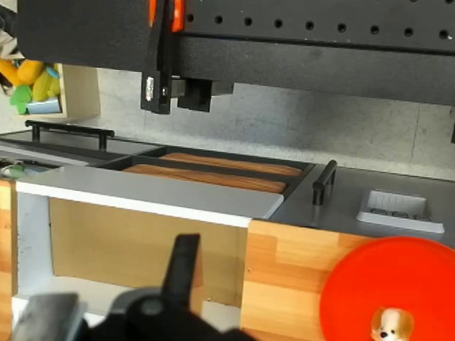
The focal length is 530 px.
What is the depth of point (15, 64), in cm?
139.4
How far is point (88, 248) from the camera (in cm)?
79.4
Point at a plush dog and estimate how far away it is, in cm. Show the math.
Location: (391, 323)
Endpoints: (371, 334), (408, 340)
Size in the image = √((408 − 371)² + (340 − 334)²) = 37 px
Actual size ≈ 4.0 cm
Depth = focal length × actual size ÷ size in the image = 530 × 4.0 ÷ 37 = 57.3 cm
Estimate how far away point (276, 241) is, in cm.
62.3
